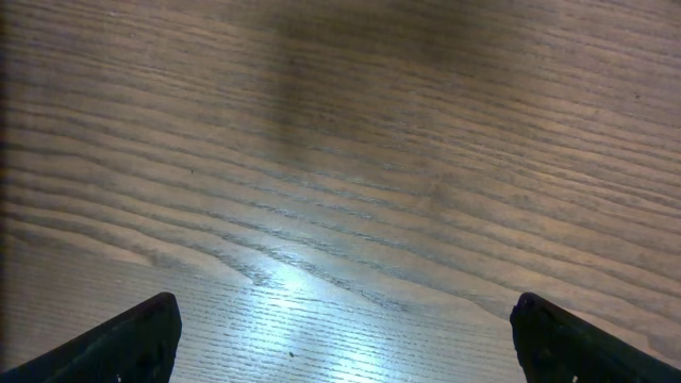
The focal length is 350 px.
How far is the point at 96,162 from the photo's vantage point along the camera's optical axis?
19.5 centimetres

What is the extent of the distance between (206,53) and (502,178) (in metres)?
0.179

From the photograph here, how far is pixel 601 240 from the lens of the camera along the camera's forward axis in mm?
201

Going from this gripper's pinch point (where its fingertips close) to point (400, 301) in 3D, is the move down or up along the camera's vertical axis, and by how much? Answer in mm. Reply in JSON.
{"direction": "down", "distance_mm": 32}

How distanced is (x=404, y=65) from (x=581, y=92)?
3.92 inches

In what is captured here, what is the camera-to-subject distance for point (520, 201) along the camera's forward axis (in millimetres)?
198

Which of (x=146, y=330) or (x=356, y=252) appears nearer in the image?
(x=146, y=330)

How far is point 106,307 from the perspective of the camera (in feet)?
0.675

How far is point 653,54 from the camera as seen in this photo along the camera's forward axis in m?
0.187

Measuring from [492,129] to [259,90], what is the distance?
0.131m

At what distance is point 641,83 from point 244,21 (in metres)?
0.221

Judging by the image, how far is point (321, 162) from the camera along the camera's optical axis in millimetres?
195

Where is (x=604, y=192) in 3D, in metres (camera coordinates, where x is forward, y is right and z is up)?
(0.197, 0.151, 0.000)

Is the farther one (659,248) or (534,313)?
(659,248)

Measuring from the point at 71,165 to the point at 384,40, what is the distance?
19.0cm

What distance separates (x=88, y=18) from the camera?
0.608ft

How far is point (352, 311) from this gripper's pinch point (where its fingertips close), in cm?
11.7

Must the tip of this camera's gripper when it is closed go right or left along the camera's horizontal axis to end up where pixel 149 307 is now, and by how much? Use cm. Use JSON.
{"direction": "left", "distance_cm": 4.8}

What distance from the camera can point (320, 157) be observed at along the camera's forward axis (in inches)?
7.67

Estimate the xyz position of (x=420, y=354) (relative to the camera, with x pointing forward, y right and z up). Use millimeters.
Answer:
(209, 47, -99)

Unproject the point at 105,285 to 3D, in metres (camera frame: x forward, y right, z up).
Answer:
(0.204, -0.142, -0.056)

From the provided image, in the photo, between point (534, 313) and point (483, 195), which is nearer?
point (534, 313)

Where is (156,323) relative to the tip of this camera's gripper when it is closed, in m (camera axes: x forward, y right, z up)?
(-0.007, -0.047, 0.000)

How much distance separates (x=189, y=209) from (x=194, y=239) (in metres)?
0.018

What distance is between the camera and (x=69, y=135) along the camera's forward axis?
0.633 ft
